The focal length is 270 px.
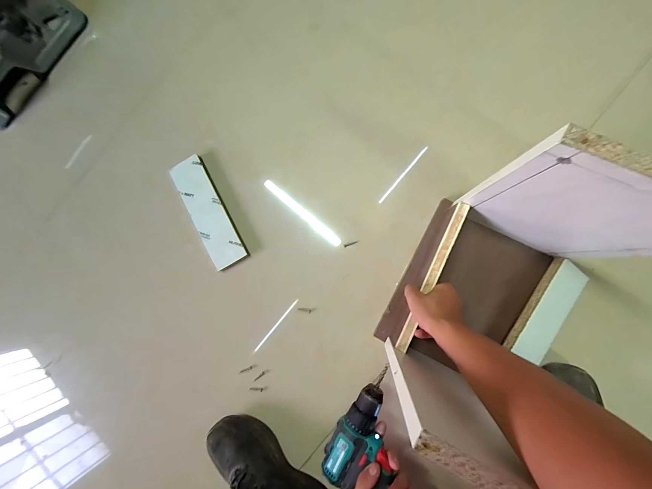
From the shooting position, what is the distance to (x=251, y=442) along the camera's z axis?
50.0 cm

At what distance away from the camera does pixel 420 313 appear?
1.340 ft

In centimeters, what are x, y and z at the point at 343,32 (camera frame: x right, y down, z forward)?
(3.7, -44.3, 57.3)

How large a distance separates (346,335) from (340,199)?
0.281 m

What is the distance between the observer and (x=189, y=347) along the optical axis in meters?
0.731

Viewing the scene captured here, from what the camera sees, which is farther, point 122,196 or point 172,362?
point 122,196

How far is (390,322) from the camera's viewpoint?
523 mm

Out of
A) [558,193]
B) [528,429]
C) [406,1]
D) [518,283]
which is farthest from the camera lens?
[406,1]

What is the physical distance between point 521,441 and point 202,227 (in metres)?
0.592

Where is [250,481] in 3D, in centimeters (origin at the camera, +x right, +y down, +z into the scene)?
(-12.7, 40.2, 46.7)

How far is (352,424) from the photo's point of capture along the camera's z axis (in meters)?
0.436

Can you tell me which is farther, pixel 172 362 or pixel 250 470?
pixel 172 362

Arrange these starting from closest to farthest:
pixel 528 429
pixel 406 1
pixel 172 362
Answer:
1. pixel 528 429
2. pixel 406 1
3. pixel 172 362

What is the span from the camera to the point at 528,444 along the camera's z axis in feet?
0.721

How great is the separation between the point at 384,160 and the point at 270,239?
0.295 meters

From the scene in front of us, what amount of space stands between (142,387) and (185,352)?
0.114 meters

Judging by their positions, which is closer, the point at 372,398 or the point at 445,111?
the point at 372,398

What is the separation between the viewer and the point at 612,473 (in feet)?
0.537

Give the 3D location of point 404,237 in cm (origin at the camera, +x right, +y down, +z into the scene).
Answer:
(16.1, -1.5, 56.3)

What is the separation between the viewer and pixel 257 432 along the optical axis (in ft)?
1.693

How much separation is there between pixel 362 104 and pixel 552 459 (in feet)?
2.019

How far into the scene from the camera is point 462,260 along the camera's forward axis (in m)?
0.506

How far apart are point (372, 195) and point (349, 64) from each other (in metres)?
0.288
